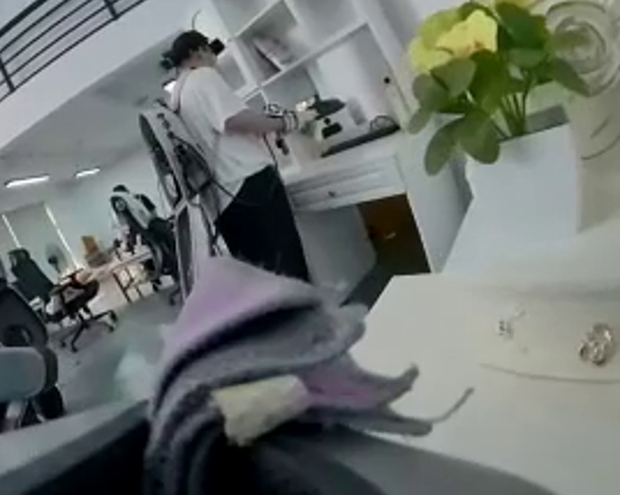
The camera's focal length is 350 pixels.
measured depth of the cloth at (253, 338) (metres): 0.09
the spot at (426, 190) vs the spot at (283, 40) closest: spot at (426, 190)
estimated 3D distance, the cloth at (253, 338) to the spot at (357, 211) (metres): 2.14
